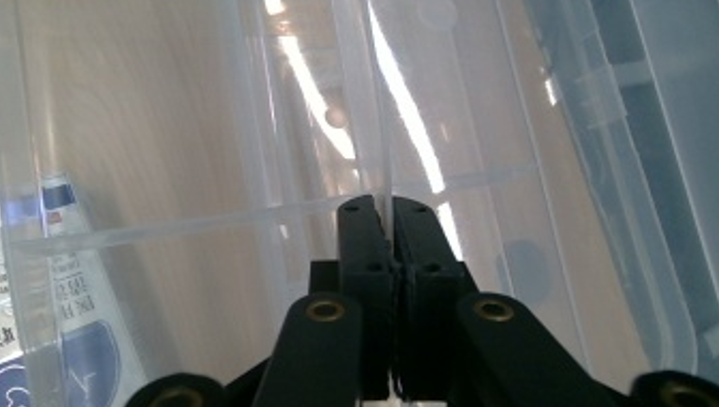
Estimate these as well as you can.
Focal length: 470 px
What is the distance between the camera and pixel 90,18? A rough figure will do. about 24 cm
What's the camera's distance to pixel 78,41? A rough figure will do. about 23 cm
What's the depth of pixel 13,401 in this frame? A rough figure will do. about 19 cm
Depth reading at pixel 24,373? A rough figure will do. about 20 cm
Depth to pixel 63,48, please. A rough figure will do. about 23 cm
Please report the distance between the lens and pixel 347,283. A rough figure will do. about 8 cm
